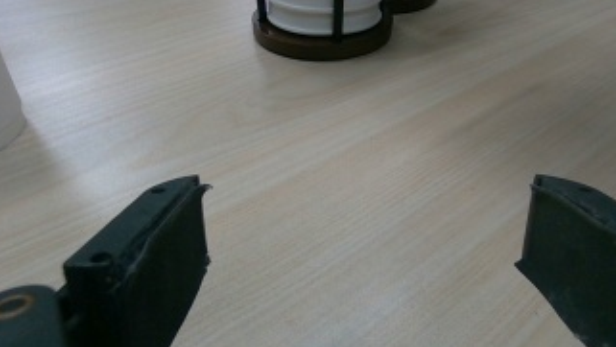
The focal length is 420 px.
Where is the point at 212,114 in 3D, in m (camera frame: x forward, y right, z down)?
(0.241, -0.054, -0.034)

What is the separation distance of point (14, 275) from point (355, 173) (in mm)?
144

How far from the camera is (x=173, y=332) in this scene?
82mm

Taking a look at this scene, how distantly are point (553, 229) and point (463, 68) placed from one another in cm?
21.6

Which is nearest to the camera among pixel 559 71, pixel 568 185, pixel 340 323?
pixel 568 185

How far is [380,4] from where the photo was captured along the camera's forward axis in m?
0.304

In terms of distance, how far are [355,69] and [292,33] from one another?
5.3 centimetres

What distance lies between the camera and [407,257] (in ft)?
0.531

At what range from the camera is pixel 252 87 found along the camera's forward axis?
0.262 metres

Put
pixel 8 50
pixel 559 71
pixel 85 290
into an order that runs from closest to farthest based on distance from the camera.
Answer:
pixel 85 290 < pixel 559 71 < pixel 8 50

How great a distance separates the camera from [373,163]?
20.5 centimetres

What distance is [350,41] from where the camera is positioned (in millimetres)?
281

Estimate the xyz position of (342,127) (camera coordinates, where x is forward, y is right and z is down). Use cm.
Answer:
(22.9, 1.9, -2.5)

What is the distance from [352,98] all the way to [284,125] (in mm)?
47

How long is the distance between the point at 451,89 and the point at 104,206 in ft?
0.668

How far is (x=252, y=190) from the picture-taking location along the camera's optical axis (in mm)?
193

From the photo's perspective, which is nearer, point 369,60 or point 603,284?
point 603,284

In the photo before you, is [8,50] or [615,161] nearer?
[615,161]

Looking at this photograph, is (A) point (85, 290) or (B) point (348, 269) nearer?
(A) point (85, 290)

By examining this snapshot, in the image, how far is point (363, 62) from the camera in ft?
0.931

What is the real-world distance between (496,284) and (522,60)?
0.195m

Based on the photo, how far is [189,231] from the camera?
8.8 cm

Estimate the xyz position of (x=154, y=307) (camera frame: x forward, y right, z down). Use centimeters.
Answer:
(7.5, -2.7, 2.4)
